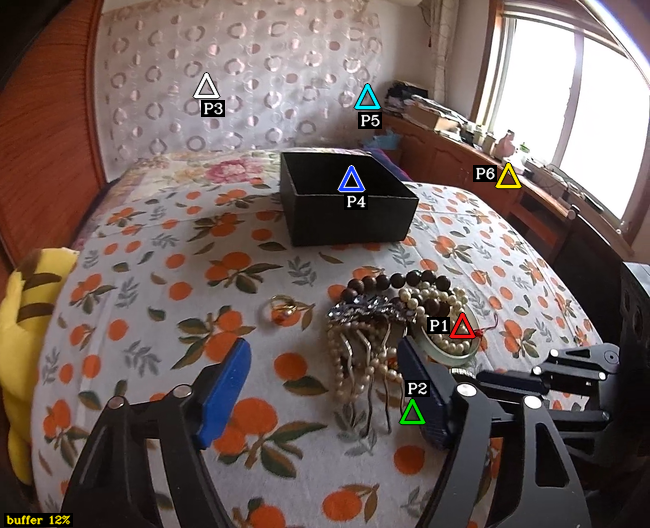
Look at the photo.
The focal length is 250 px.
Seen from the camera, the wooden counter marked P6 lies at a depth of 39.3 inches.
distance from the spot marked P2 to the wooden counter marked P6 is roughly 55.8 inches
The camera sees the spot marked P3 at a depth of 51.2 inches.
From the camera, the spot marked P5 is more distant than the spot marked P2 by 63.6 inches.
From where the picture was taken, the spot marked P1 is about 7.2 inches away.
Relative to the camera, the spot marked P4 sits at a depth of 12.6 inches.
